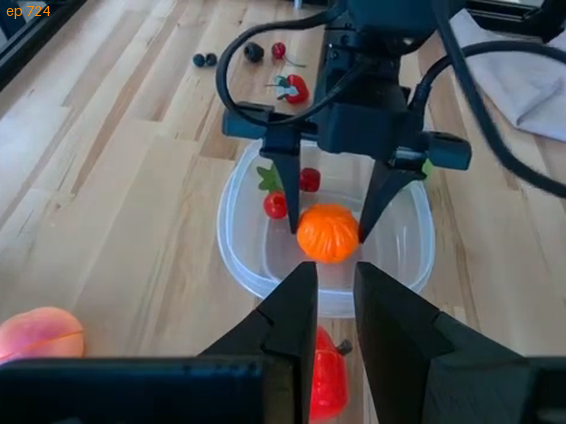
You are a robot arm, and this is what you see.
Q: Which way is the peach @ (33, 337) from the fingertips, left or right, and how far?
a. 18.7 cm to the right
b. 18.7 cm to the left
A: b
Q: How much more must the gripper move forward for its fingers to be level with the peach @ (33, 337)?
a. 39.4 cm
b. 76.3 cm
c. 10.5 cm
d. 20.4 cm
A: c
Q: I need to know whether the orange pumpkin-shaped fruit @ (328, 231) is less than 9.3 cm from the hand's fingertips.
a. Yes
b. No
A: b
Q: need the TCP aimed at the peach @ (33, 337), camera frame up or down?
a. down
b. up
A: a
